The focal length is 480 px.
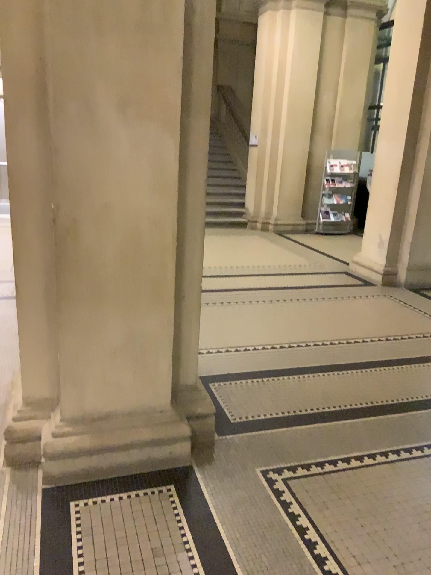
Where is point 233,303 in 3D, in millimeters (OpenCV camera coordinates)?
(197, 230, 4984)

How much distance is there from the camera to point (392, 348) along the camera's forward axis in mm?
4066

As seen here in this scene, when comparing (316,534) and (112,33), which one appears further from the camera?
(316,534)

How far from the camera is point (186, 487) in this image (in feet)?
7.46

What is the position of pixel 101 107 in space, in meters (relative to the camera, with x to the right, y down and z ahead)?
(-0.47, -0.72, 1.97)

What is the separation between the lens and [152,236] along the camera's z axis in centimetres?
216

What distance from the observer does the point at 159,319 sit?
2.28 meters

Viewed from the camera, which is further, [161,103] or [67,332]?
[67,332]

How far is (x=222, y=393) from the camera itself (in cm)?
320

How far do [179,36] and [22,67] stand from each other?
68cm

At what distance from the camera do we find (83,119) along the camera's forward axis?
1.95m

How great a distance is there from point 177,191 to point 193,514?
4.87ft

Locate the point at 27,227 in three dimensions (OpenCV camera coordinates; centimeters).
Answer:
(-85, -25, 216)

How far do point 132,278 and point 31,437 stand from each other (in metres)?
0.97

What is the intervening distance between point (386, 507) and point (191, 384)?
1.13 m

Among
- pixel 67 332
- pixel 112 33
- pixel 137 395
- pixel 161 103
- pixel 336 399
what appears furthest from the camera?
pixel 336 399

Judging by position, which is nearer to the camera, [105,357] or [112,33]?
[112,33]

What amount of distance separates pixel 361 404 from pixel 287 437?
0.70 meters

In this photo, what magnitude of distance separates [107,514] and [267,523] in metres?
0.70

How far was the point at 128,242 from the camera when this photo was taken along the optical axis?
2150mm

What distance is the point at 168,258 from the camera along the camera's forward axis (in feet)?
7.32

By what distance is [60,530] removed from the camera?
199 centimetres

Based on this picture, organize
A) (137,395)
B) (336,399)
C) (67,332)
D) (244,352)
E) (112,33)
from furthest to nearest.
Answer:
(244,352), (336,399), (137,395), (67,332), (112,33)
